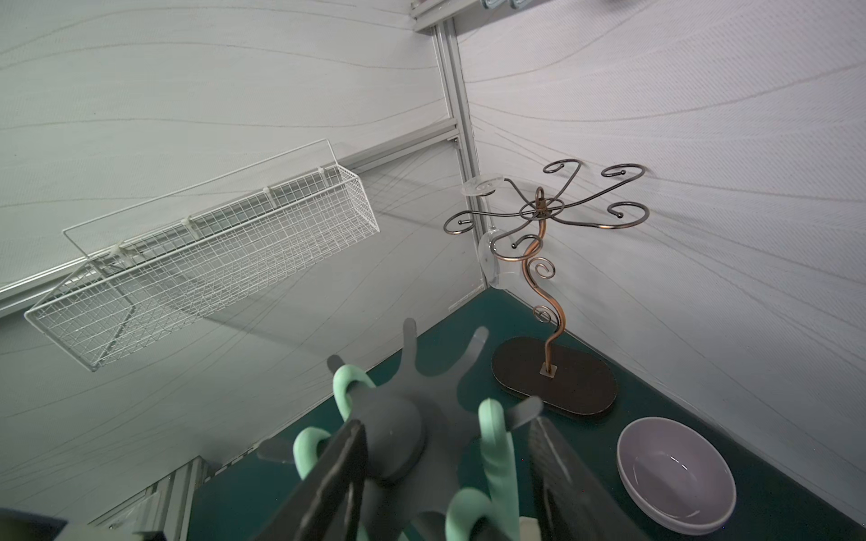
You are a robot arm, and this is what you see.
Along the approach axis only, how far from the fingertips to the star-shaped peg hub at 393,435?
1.0 cm
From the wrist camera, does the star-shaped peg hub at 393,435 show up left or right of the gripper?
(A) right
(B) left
B
